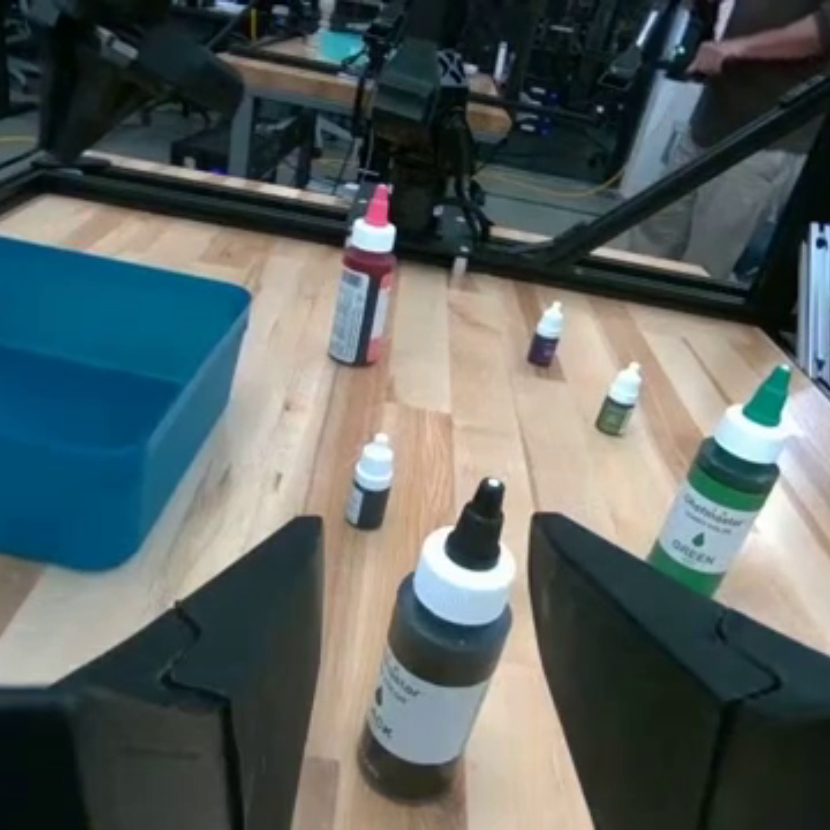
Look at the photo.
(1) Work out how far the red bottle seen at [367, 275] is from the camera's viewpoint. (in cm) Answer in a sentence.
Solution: It's roughly 48.8 centimeters from the lens.
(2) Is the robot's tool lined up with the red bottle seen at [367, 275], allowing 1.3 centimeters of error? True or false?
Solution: False
